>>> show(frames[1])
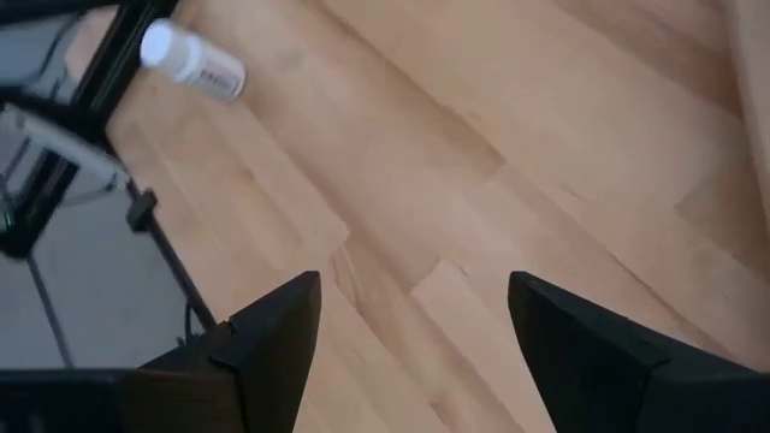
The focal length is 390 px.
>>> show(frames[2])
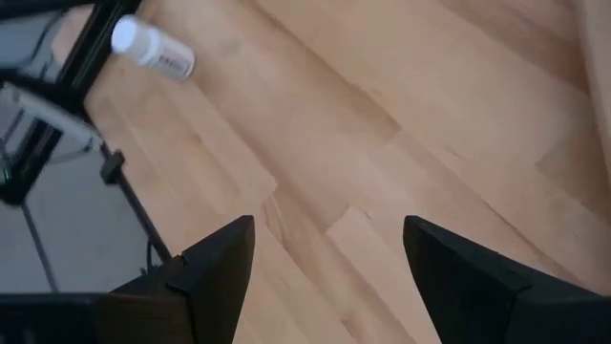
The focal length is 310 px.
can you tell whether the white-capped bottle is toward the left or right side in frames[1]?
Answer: left
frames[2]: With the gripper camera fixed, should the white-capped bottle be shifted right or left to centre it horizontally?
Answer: right
